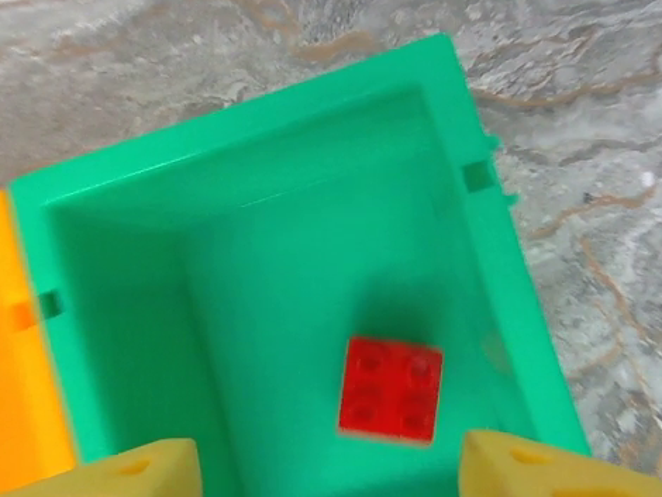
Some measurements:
What's the distance to the spot at x=319, y=479 from the camera position? (Unit: cm) Round it. Just the number.
20
If I'm looking through this camera, how far away is the spot at x=99, y=273? (Unit: cm) Round it. Just the number.
15
Tell me the distance from the camera to the spot at x=421, y=203. (Unit: cm) Round it. Just the number.
20
The spot at x=165, y=79 is less than 40 centimeters from camera, true?
Yes
What's the z-distance of the spot at x=31, y=142 from the camera? (Unit: cm) Round it. Just the number.
23
What is the distance between the camera and the spot at x=399, y=247? (Unit: cm) Round it. Just the number.
20
From this vantage point, how far off is the spot at x=552, y=245? (Unit: cm) Round it. Just the number.
20
